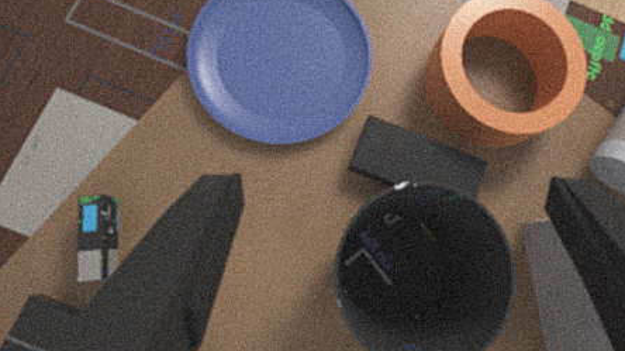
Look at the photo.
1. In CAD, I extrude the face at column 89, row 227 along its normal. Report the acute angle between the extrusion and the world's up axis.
about 0 deg
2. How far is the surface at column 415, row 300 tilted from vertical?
about 90 deg
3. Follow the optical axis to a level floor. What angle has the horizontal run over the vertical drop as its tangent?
about 8 deg
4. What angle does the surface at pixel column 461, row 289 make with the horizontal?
about 84 deg
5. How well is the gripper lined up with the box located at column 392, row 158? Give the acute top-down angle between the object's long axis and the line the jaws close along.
about 20 deg
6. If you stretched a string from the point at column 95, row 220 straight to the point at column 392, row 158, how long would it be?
about 19.2 cm
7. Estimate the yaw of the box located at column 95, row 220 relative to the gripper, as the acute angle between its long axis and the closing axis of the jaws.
about 84 deg
